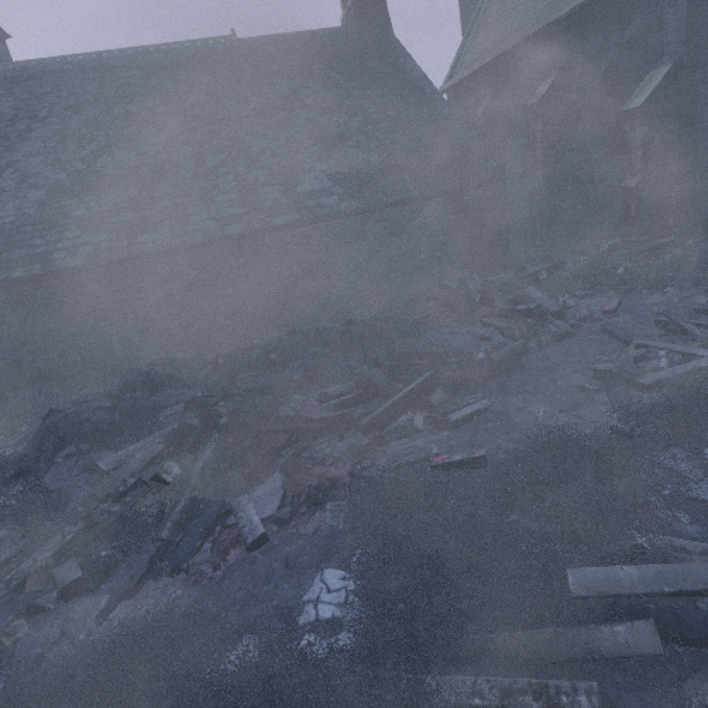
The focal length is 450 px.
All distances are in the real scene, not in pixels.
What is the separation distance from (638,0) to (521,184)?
7.36 metres

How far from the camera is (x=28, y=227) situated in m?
11.6

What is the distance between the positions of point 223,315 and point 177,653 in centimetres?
961

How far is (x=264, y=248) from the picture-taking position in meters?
11.9

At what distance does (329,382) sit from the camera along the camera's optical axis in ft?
24.9

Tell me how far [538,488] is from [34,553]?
206 inches

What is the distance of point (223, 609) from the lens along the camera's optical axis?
403 centimetres

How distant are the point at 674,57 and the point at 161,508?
14.6m

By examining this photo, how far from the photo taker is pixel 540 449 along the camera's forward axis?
4760mm

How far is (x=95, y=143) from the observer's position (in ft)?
43.1

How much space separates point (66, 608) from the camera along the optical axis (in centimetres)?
450

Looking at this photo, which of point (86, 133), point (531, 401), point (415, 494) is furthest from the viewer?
point (86, 133)

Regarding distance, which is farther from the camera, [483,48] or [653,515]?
[483,48]

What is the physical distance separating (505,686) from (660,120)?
13.3 metres

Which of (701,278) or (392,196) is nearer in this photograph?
(701,278)

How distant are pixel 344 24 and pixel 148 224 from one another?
11659mm

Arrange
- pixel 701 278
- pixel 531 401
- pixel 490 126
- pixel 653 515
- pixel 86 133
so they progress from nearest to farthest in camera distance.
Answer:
pixel 653 515
pixel 531 401
pixel 701 278
pixel 86 133
pixel 490 126

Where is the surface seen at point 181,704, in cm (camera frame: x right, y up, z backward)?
(-105, -215, -290)

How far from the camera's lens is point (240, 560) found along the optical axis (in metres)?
4.55

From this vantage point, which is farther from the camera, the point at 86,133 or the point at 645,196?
the point at 86,133

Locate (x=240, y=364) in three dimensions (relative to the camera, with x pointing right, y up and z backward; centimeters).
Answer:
(-206, -18, -852)

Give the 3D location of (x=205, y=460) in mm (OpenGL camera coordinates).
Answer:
(-1846, -1333, -5851)

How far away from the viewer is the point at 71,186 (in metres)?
12.3
